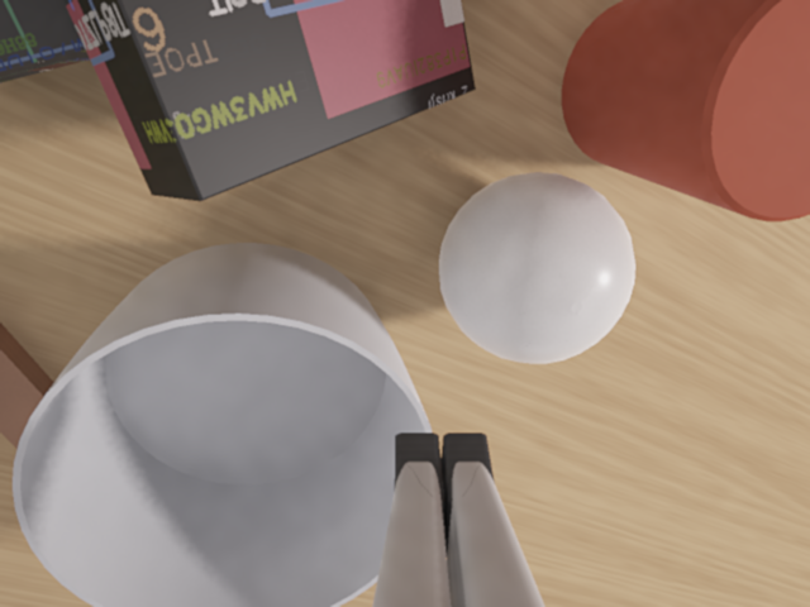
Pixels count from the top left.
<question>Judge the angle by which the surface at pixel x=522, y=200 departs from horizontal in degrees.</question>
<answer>67</answer>
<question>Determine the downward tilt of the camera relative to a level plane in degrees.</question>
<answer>64</answer>
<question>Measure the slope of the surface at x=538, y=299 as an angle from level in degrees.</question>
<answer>23</answer>
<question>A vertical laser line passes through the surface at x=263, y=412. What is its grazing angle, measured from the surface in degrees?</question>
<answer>90</answer>
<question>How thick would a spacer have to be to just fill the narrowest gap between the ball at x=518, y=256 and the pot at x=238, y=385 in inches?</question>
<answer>0.8</answer>
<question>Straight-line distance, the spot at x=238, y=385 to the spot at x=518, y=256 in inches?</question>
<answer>4.3</answer>
